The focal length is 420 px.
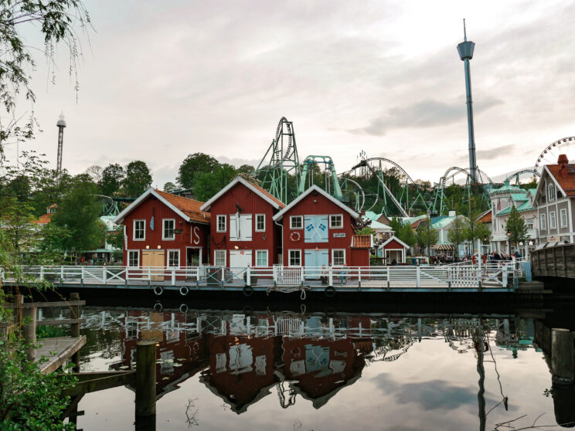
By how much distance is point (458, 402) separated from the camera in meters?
10.5

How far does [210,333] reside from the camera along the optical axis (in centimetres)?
1831

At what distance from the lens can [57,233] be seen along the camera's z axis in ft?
72.7

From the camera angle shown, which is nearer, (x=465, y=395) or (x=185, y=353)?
(x=465, y=395)

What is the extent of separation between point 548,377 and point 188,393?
10308mm

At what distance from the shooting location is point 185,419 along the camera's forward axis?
9.58m

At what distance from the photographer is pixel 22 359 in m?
7.51

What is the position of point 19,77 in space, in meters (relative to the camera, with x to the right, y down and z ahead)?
(-4.56, -2.35, 7.22)

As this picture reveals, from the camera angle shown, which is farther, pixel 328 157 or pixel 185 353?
pixel 328 157

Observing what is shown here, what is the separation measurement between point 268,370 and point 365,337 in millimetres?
5851

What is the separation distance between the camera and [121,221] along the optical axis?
120 feet

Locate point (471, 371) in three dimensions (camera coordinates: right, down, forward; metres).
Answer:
(5.67, 4.81, 12.98)

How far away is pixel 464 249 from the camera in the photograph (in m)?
67.0

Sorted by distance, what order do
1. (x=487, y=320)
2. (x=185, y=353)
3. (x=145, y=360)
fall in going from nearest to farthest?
(x=145, y=360) < (x=185, y=353) < (x=487, y=320)

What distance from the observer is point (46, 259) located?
56.9ft

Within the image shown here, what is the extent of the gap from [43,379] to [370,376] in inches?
341

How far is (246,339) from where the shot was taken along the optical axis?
17.0m

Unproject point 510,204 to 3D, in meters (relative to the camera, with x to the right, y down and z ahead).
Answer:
(30.68, -1.54, 57.81)

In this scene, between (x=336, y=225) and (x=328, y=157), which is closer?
(x=336, y=225)

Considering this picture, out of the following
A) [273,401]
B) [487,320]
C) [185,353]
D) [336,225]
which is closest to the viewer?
[273,401]

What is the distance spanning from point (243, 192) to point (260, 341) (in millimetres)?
18825

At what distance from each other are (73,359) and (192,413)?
15.3 feet

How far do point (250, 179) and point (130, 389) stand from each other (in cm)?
3768
